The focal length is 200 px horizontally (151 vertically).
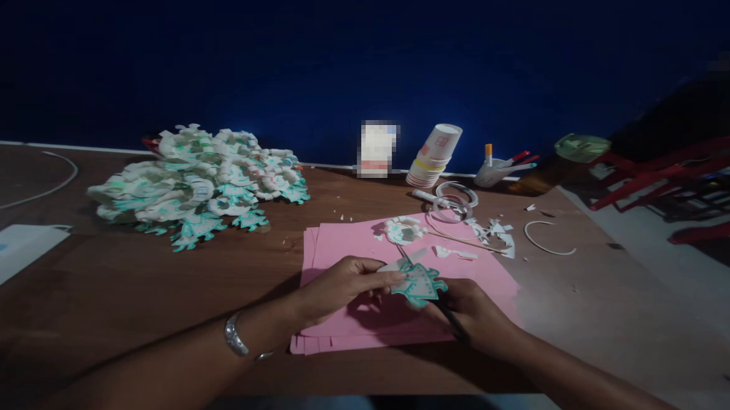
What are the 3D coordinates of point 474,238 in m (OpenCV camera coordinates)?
(0.207, 0.085, 0.377)

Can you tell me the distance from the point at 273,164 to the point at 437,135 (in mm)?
335

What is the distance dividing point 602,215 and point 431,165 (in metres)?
1.902

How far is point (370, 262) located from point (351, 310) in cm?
9.9

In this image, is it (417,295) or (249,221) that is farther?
(249,221)

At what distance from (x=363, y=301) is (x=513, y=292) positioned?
0.233m

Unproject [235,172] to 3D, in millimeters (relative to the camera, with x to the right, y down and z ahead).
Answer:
(-229, -78, 353)

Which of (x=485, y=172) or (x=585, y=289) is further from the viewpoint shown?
(x=485, y=172)

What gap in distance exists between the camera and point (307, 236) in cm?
35.1

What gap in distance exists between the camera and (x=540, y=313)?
0.281 meters

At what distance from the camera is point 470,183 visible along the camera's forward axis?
0.516 meters

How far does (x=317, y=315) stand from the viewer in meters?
0.215

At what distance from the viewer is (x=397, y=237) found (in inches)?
14.14

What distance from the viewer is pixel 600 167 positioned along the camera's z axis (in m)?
1.943

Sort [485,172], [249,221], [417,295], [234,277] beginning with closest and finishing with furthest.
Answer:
1. [417,295]
2. [234,277]
3. [249,221]
4. [485,172]

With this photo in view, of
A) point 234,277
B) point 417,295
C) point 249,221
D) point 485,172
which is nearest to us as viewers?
point 417,295

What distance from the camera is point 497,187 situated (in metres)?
0.510

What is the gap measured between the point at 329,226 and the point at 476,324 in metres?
0.266

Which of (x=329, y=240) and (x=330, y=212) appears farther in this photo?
(x=330, y=212)

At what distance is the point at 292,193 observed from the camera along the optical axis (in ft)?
1.355

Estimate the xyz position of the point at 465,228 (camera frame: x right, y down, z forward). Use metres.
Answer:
(0.199, 0.063, 0.394)

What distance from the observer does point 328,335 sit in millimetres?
249

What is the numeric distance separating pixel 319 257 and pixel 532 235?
1.366ft
